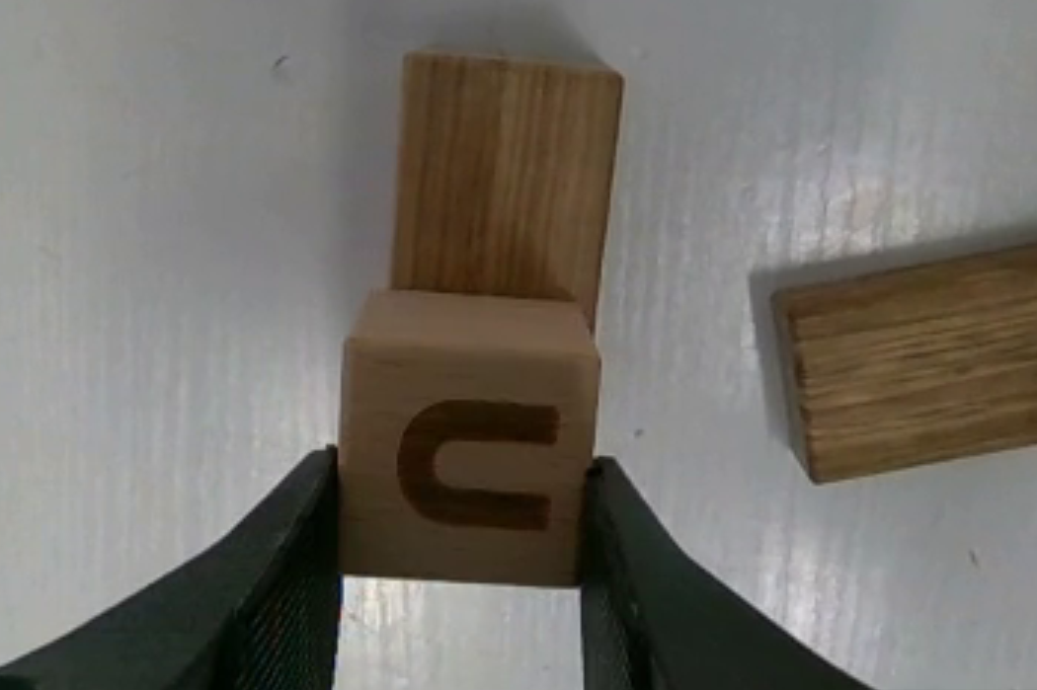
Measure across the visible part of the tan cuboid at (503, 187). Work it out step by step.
Actual size ≈ 2.9 cm
Edges: (397, 175), (609, 199)
Size in pixels = √((609 − 397)² + (199 − 175)²) = 213 px
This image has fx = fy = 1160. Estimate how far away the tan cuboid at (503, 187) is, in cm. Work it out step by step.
Distance from the camera = focal length × actual size / size in pixels = 1160 × 2.9 / 213 = 15.8 cm
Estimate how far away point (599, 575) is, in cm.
11.3
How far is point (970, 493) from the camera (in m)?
0.202
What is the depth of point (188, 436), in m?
0.200
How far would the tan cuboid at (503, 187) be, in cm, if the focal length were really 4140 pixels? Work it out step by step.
Distance from the camera = focal length × actual size / size in pixels = 4140 × 2.9 / 213 = 56.4 cm
